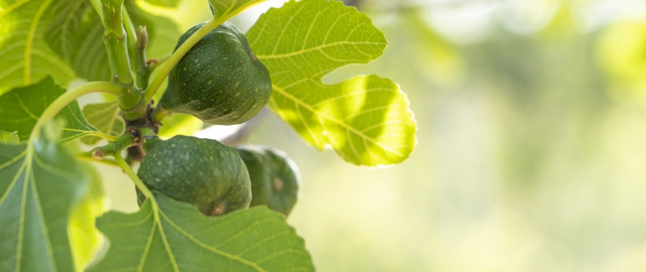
Taking depth into account, the unripe fig at pixel 198,174 and the surface at 358,98 are 12.9 centimeters apart.
Comparing the surface at 380,105 with the surface at 5,202, the object at greater depth is the surface at 380,105.
Comparing how far the surface at 354,156 and the unripe fig at pixel 198,174 are from the camera, the nearer is the unripe fig at pixel 198,174.
